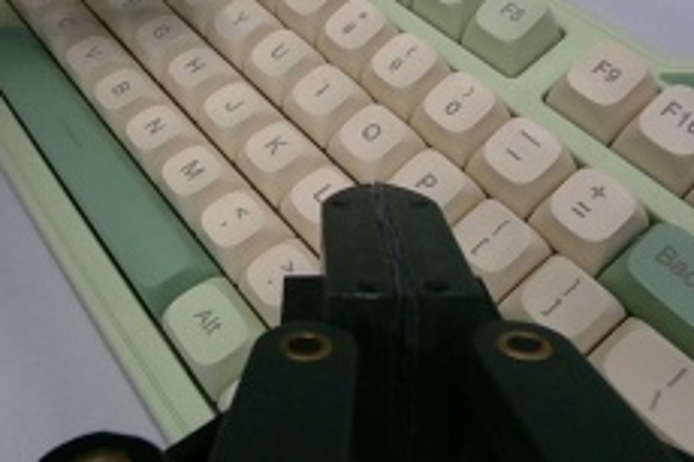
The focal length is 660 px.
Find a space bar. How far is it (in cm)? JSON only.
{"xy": [164, 261], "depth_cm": 15.0}
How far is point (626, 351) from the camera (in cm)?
11.9
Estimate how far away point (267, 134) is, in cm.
16.2
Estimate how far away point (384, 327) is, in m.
0.08
